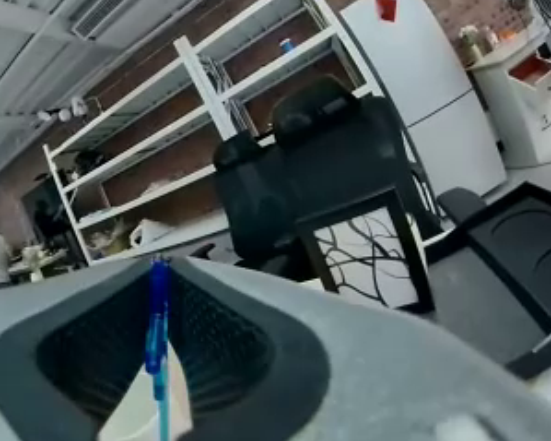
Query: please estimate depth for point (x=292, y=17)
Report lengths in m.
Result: 2.03
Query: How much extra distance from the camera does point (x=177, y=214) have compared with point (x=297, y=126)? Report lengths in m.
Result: 1.68
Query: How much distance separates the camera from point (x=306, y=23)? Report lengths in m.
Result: 2.05
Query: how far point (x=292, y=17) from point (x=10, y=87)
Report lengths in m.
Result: 3.25
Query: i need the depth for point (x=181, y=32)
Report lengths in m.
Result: 2.19
